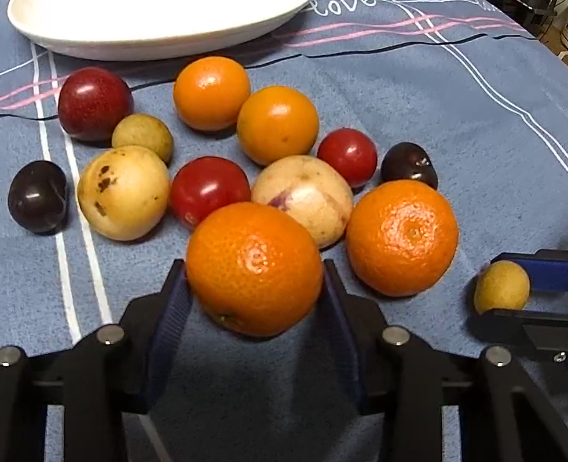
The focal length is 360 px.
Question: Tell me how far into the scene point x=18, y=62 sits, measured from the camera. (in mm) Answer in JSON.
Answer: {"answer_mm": 182}

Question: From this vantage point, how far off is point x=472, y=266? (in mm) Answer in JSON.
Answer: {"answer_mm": 154}

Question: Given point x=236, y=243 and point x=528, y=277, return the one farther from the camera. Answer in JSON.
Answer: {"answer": "point x=528, y=277"}

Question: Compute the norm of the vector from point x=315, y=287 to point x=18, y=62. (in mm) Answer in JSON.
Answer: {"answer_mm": 251}

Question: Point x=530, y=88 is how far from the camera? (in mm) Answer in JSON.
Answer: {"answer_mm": 252}

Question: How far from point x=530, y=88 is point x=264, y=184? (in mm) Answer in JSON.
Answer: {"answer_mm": 286}

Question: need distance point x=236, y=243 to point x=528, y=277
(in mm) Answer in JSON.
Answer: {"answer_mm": 122}

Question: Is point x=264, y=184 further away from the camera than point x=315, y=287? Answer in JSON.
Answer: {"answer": true}

